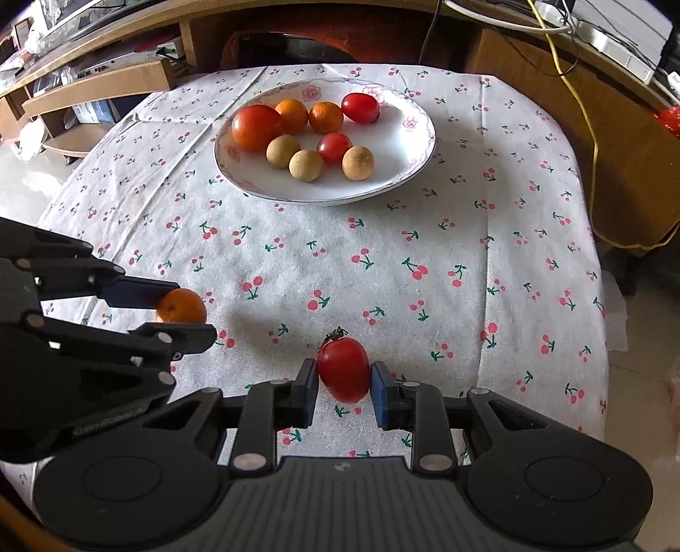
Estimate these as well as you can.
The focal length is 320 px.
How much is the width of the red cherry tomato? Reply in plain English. The red cherry tomato: about 2.5 cm.
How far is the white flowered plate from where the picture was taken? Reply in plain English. Roughly 24.7 cm.
